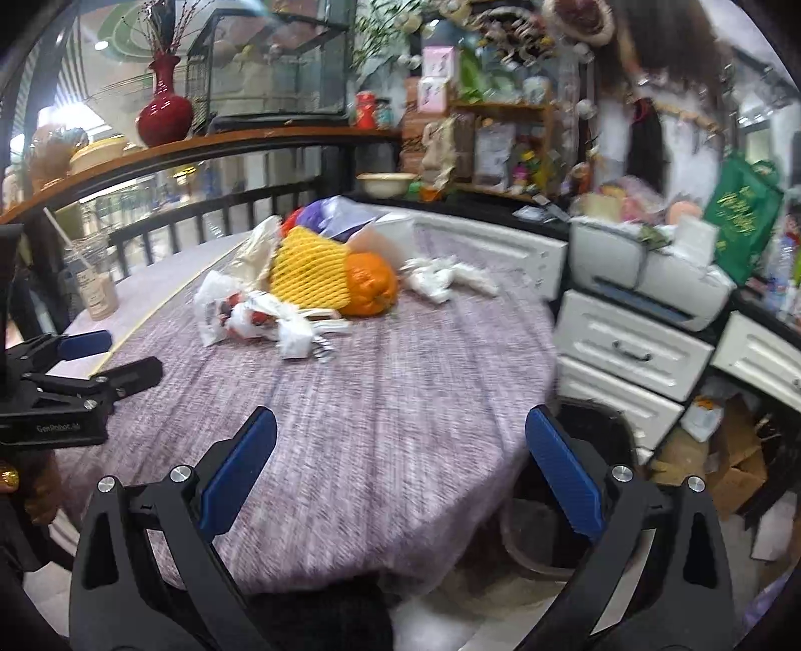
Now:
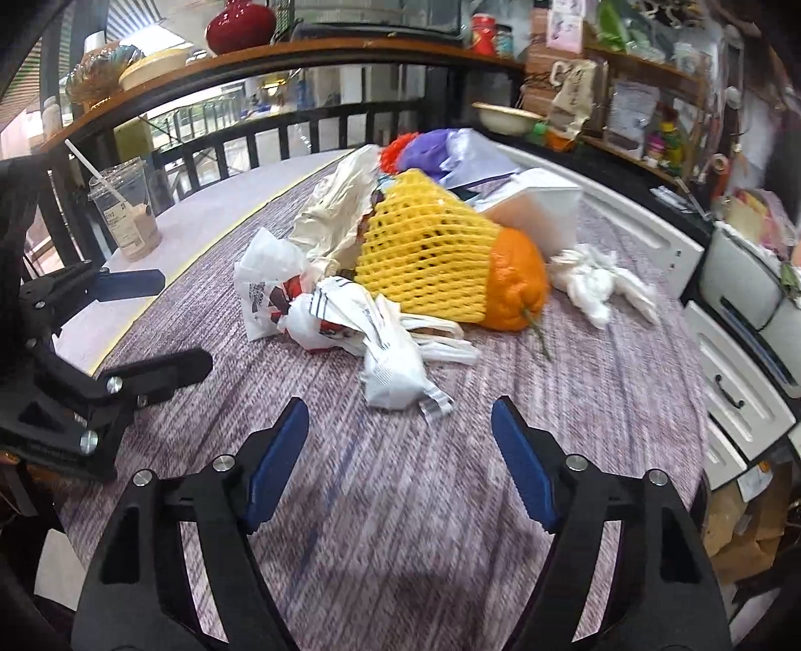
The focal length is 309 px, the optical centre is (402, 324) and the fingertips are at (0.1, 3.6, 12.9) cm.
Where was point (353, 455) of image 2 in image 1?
[277, 385]
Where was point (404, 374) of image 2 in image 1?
[300, 331]
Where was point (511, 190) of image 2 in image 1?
[364, 229]
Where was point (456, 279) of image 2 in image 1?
[328, 283]
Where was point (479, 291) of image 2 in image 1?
[343, 287]
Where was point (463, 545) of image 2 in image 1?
[351, 418]
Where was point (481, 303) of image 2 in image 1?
[346, 294]
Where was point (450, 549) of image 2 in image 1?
[344, 421]
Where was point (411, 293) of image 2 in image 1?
[303, 297]
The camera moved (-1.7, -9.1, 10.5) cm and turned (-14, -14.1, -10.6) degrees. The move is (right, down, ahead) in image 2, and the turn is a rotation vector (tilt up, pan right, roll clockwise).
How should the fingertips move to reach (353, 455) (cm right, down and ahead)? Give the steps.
Match in image 1: (277, 385)
Lens distortion: small
Without the rotation = (277, 385) rotated by (14, 14.1, 10.6) degrees = (358, 292)
Disparity in y = 292 - 455 = -163 px
Pixels from centre = 292 - 324 = -32 px
Depth = (focal length × move down - pixels from centre × move ahead) / disparity = (309 × (-9.1) - (-32) × 10.5) / (-163) = (-2811.9 - (-336)) / (-163) = -2475.9 / (-163) = 15.2 cm
Right of the camera ≈ -2.6 cm
Down from the camera ≈ 6.9 cm
From the fingertips = (right, down, depth) - fingertips = (-2.6, 6.9, 15.2) - (0.1, 3.6, 12.9) = (-2.7, 3.3, 2.3) cm
Is that point where the fingertips would close? no
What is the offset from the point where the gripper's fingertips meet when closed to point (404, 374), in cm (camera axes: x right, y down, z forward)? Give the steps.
Match in image 1: (300, 331)
Lens distortion: small
Without the rotation = (300, 331) rotated by (14, 14.1, 10.6) degrees = (385, 244)
Disparity in y = 244 - 374 = -130 px
Pixels from centre = 244 - 324 = -80 px
Depth = (focal length × move down - pixels from centre × move ahead) / disparity = (309 × (-9.1) - (-80) × 10.5) / (-130) = (-2811.9 - (-840)) / (-130) = -1971.9 / (-130) = 15.2 cm
Right of the camera = (x - centre x) × depth / focal length = (404 - 402) × 15.2 / 309 = 0.1 cm
Down from the camera = (y - centre y) × depth / focal length = (374 - 324) × 15.2 / 309 = 2.5 cm
From the fingertips = (right, down, depth) - fingertips = (0.1, 2.5, 15.2) - (0.1, 3.6, 12.9) = (0.0, -1.1, 2.3) cm
Is that point where the fingertips would close? no
